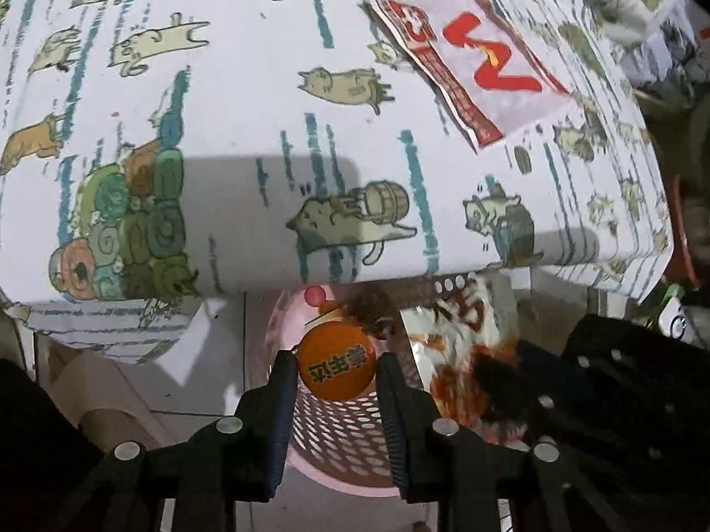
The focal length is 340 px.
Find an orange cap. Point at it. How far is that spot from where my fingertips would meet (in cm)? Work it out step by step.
Where the fingertips would meet: at (332, 361), depth ~ 13.1 cm
Orange cap: at (336, 354), depth ~ 12.1 cm
Forward = object depth - fingertip depth = 12.1 - 13.1 = -1.0 cm
Right of the fingertips ~ 0.1 cm
Down from the fingertips ~ -0.5 cm
Total distance = sqrt(forward**2 + right**2 + down**2) = sqrt((-1.0)**2 + 0.1**2 + (-0.5)**2) = 1.1 cm
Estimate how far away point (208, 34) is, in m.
0.132
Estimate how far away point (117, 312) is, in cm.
20.1
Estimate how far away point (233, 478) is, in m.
0.064
